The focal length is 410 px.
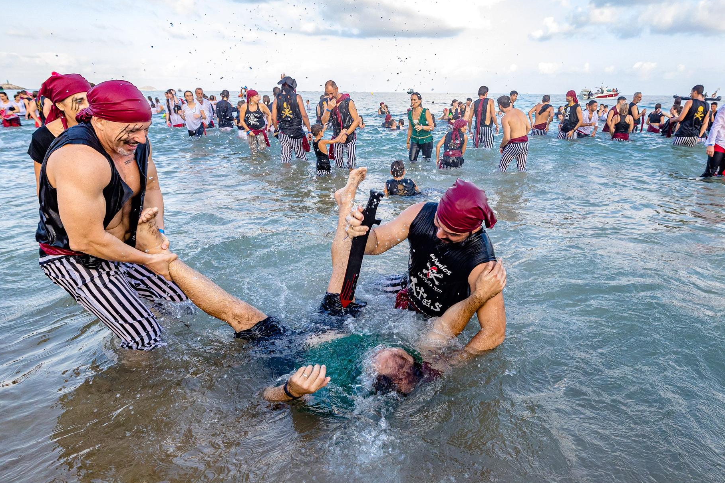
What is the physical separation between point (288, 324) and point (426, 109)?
844cm

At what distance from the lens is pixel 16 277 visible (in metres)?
4.45

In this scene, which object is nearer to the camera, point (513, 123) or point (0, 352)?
point (0, 352)

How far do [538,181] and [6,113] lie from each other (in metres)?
22.0

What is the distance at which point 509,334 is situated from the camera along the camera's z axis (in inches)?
141

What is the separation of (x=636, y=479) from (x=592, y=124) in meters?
17.6

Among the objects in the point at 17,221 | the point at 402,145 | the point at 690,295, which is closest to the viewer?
the point at 690,295

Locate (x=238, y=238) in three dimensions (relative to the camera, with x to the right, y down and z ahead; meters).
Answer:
(-1.75, -0.05, 5.69)

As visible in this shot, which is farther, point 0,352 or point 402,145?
point 402,145

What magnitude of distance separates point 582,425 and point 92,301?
10.6 feet

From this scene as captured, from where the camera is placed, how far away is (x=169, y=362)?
10.1 feet

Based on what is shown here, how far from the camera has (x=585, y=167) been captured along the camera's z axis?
38.3 ft

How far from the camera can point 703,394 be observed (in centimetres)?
288

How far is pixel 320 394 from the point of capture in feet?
8.95

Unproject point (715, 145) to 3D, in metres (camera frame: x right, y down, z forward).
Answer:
(7.14, -1.96, 8.33)

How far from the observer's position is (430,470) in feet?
7.49

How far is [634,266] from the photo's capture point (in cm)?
482

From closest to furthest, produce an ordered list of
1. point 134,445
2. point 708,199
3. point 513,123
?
point 134,445 → point 708,199 → point 513,123

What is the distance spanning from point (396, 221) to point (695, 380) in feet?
8.08

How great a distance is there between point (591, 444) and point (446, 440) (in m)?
0.87

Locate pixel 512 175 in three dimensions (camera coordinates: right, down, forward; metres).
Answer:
(3.82, -1.70, 10.37)

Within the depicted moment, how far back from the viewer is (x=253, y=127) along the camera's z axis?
1234cm
